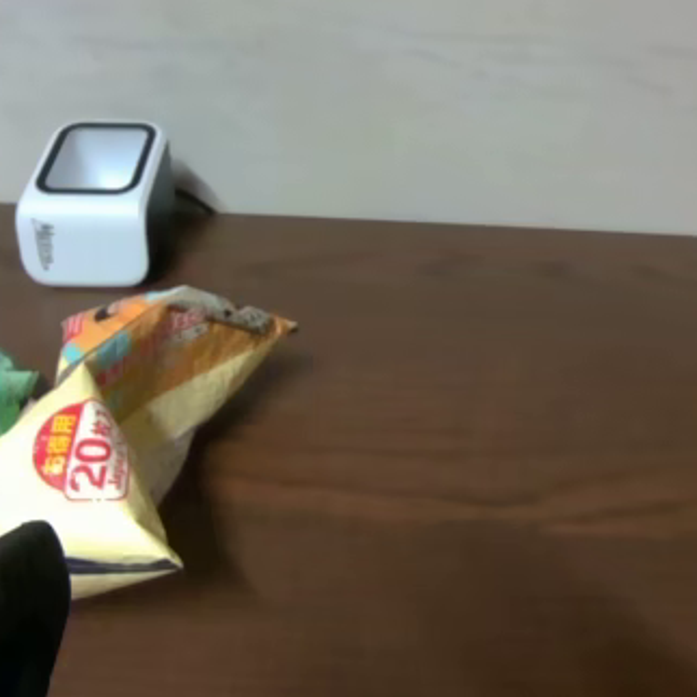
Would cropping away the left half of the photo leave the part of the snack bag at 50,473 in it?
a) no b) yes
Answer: a
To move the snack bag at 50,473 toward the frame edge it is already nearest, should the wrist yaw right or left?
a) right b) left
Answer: a
